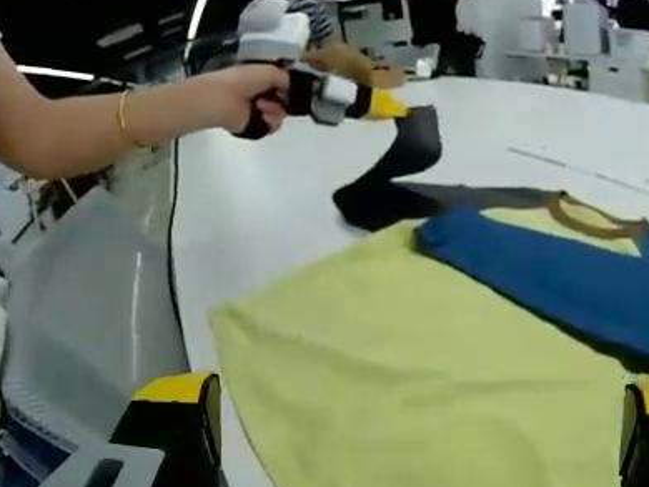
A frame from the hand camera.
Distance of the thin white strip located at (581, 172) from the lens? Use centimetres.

41 cm

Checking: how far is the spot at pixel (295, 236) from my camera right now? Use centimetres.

47 cm

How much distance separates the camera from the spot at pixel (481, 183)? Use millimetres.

459 mm

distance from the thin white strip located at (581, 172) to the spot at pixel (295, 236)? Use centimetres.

43 cm

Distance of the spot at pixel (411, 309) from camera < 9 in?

nope

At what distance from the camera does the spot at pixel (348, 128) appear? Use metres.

0.88 m

